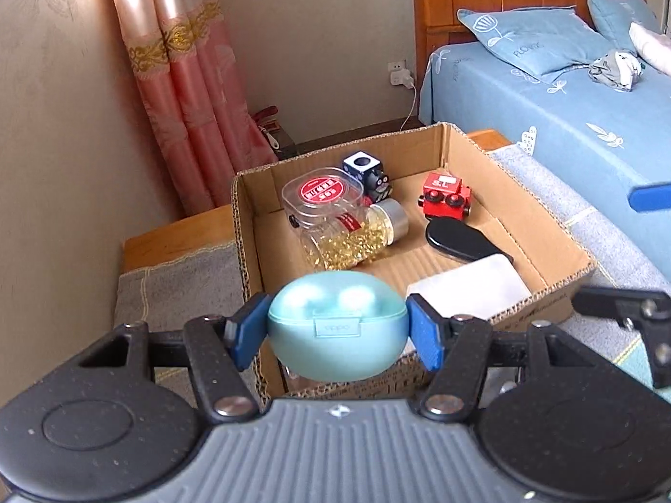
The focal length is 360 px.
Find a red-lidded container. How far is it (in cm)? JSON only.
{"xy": [325, 192], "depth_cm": 34.8}
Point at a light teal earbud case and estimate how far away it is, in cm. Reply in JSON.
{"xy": [333, 325], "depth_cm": 12.8}
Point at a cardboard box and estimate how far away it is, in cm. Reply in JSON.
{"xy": [550, 262], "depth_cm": 27.2}
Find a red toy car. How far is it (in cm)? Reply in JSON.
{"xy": [443, 197], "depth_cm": 34.5}
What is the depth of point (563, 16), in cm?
113.5
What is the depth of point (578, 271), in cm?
23.5
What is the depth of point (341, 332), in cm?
12.7
